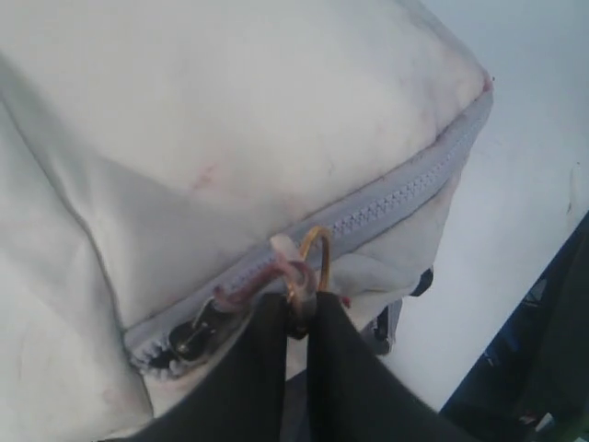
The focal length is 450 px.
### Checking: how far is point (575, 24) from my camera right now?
Point (575, 24) sits about 21.2 in away.

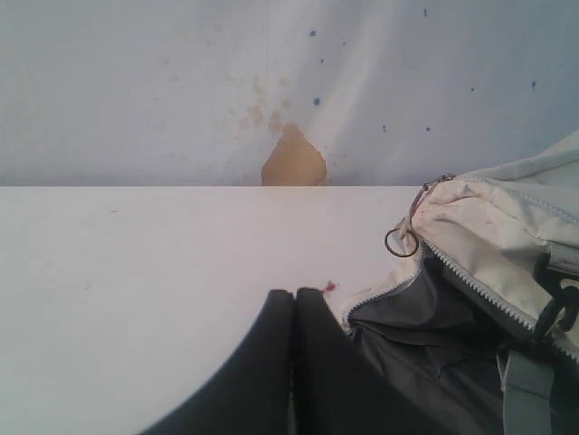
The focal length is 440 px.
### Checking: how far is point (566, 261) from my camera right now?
Point (566, 261) sits about 10.9 in away.

